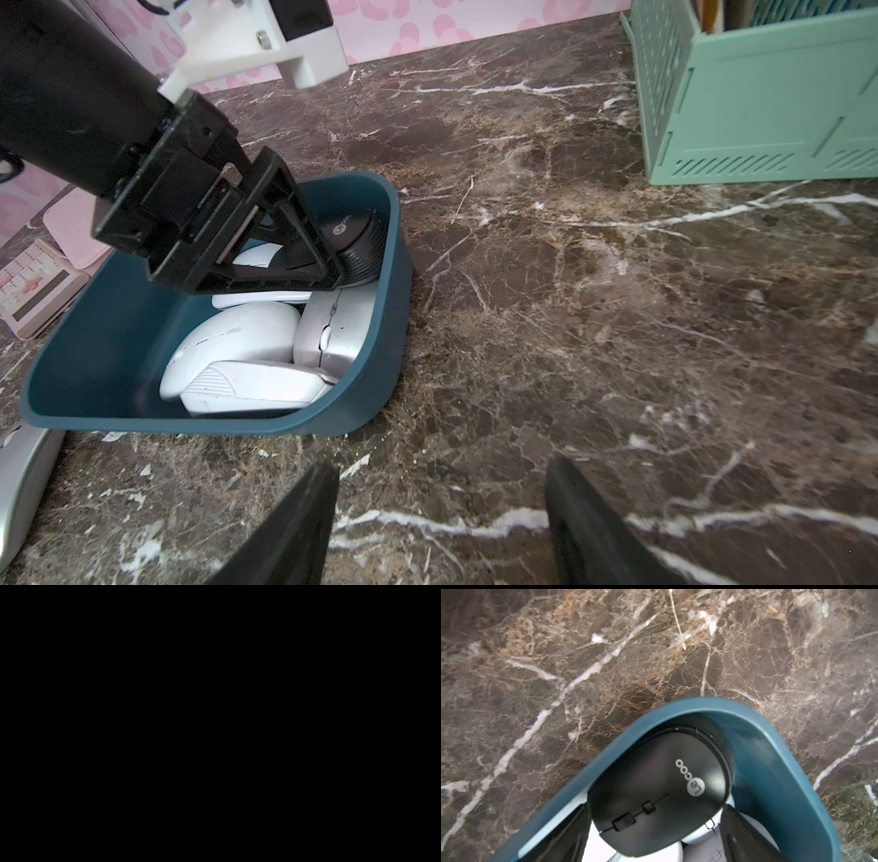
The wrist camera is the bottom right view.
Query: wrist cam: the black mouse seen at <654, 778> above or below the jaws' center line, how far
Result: 0.029m up
